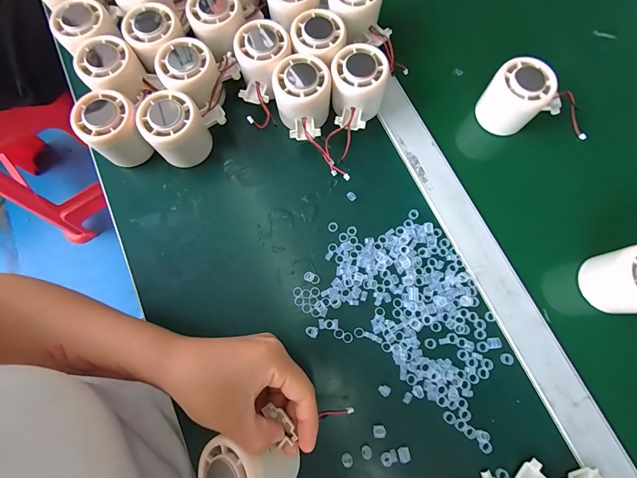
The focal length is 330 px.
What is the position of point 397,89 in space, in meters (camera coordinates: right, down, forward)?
(0.087, -0.164, 0.362)

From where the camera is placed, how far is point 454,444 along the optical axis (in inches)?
11.19

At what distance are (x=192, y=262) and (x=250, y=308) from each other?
0.073 meters

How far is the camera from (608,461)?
0.279 m

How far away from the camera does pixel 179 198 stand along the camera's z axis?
34.0 centimetres

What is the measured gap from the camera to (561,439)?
0.934ft

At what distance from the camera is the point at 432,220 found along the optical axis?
330 mm

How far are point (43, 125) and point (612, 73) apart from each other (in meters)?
1.041

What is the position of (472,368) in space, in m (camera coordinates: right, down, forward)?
(0.138, 0.116, 0.298)

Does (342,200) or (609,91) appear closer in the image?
(342,200)

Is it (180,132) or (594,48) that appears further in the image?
(594,48)

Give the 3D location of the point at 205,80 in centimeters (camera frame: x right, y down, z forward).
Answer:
(-10.8, -15.2, 31.8)

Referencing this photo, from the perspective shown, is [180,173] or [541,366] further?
[180,173]

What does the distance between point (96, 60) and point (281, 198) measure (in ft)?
0.720

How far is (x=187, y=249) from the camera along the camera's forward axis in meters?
0.326

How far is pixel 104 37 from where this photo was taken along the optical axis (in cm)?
31.8

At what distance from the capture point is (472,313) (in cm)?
30.9

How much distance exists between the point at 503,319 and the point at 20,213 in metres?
1.450

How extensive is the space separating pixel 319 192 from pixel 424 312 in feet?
0.509

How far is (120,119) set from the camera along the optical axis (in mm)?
300

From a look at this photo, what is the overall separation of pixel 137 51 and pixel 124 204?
0.149 meters
